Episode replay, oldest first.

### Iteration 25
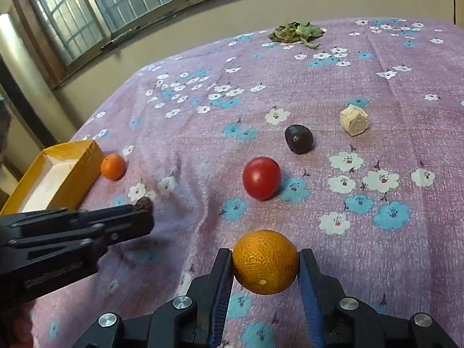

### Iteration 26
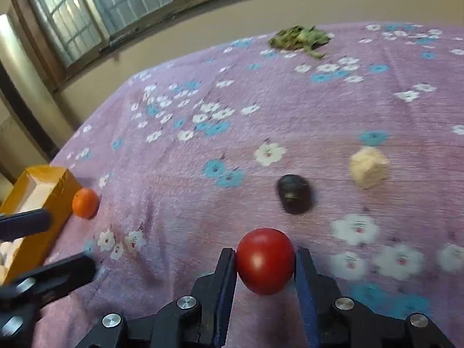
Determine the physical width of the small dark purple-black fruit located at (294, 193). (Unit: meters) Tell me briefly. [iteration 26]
Looks like 0.022 m.
